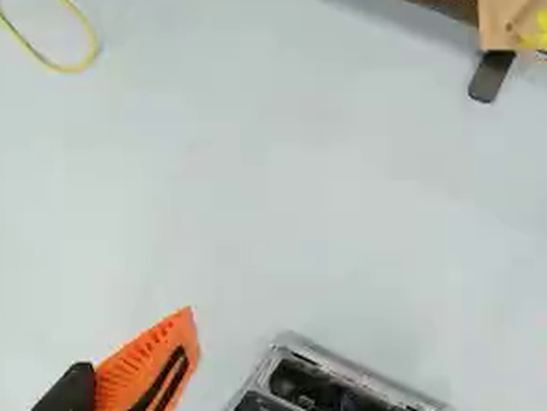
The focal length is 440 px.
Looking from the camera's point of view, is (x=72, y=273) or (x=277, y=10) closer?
(x=277, y=10)

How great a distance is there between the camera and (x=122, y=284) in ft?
4.739

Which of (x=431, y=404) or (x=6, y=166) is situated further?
(x=6, y=166)

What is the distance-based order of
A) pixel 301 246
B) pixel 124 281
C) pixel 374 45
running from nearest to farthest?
pixel 374 45 < pixel 301 246 < pixel 124 281

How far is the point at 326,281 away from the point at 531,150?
646mm

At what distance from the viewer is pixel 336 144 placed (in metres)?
1.175

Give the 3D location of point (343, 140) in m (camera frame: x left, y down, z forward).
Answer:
(-0.187, -0.171, 1.167)

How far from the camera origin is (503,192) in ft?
3.400

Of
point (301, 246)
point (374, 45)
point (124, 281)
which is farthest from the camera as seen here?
point (124, 281)

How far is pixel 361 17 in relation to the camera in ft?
3.657

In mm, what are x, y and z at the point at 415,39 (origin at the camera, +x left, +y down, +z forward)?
(-354, -417, 1074)

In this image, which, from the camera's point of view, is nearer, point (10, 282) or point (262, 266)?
point (262, 266)

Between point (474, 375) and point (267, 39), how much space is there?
1065mm

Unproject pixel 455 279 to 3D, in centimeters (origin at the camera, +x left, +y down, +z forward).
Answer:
(-48.6, 19.8, 110.4)

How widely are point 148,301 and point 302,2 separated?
37.62 inches

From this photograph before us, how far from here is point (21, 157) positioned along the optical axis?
149.5 centimetres

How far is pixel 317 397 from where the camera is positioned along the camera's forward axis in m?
1.041

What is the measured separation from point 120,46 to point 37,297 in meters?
0.806

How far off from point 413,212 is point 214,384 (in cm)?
80.0

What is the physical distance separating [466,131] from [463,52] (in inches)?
7.64

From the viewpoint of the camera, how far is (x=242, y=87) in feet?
4.089

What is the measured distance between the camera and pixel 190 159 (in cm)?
132.2

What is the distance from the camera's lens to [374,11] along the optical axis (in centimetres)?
110.2
